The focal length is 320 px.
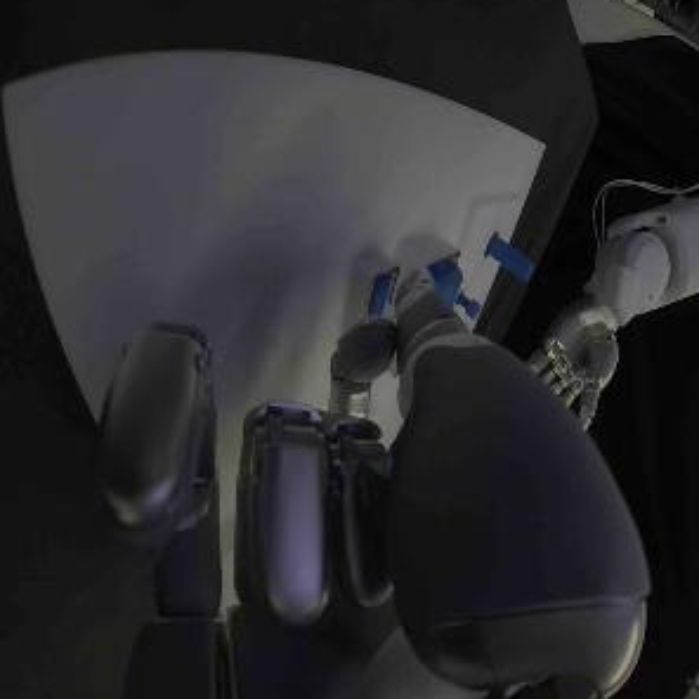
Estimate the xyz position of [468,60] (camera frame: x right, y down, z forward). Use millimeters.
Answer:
(60, -128, 139)

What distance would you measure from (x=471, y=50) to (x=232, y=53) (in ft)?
0.433

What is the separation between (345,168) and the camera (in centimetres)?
12.2

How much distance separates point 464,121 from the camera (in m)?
0.163

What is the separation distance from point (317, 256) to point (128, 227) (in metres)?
0.077

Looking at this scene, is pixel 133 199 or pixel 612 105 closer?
pixel 133 199

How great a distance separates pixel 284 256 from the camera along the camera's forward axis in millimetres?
121

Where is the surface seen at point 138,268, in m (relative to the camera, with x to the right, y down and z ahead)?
(-0.061, -0.019, 0.080)

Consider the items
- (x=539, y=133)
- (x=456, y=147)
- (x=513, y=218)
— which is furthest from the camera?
(x=513, y=218)

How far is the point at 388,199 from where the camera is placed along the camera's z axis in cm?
15.0

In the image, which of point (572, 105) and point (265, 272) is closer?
point (265, 272)

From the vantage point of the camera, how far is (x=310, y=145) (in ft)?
0.344

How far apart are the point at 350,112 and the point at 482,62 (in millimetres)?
105

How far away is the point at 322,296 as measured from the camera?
149 millimetres

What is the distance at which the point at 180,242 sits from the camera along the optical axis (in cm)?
8.7

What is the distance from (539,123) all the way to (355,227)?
0.823 feet

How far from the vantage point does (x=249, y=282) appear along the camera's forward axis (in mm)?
114

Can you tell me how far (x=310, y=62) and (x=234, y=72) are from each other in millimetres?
27

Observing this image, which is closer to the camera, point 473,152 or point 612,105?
point 473,152

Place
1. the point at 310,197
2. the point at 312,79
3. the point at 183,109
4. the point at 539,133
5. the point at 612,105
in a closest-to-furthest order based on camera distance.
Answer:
the point at 183,109, the point at 312,79, the point at 310,197, the point at 539,133, the point at 612,105

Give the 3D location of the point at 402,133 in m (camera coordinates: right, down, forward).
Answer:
(0.023, -0.081, 0.134)

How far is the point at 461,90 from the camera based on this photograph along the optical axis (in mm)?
148

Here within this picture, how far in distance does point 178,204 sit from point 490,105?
0.630 feet
